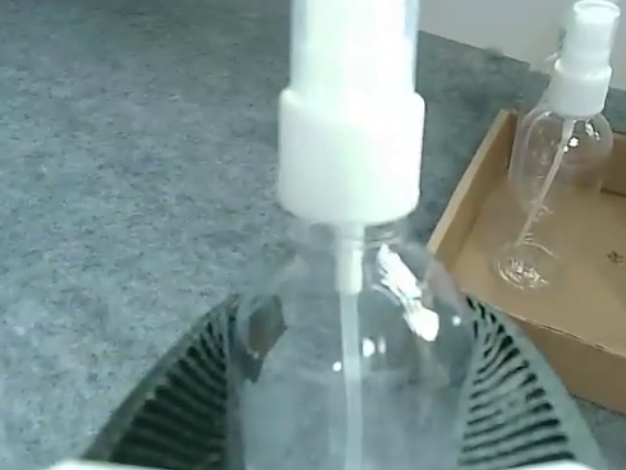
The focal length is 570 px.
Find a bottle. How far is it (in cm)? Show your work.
Location: (564, 138)
Edge pixels: (516, 131), (608, 157)
Span in the image = sqrt((608 - 516)^2 + (157 - 131)^2) = 96 px
True span: about 4.1 cm
Distance = focal length * true span / span in the image = 570 * 4.1 / 96 = 24.3 cm
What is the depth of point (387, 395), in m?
0.092
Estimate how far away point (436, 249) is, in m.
0.256
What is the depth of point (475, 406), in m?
0.094
